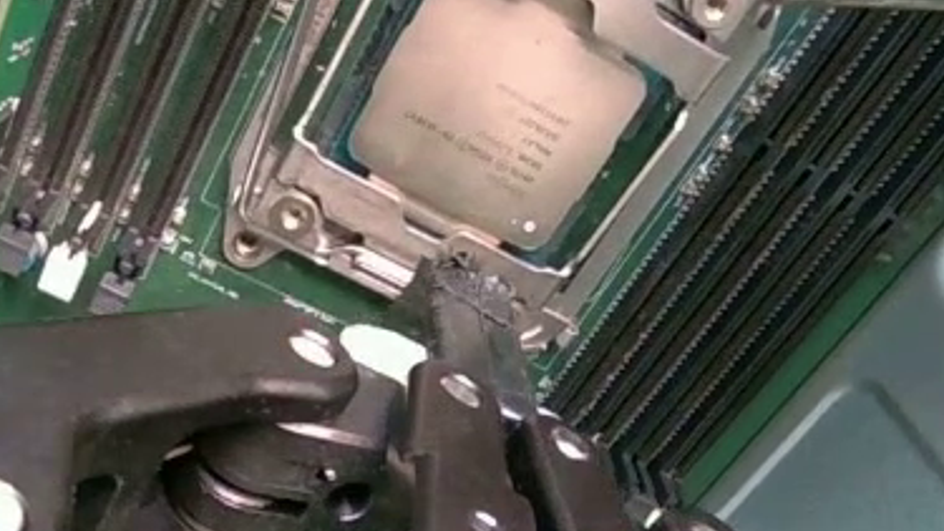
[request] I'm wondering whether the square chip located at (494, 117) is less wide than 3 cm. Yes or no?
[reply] no
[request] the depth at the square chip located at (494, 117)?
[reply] 17.7 cm
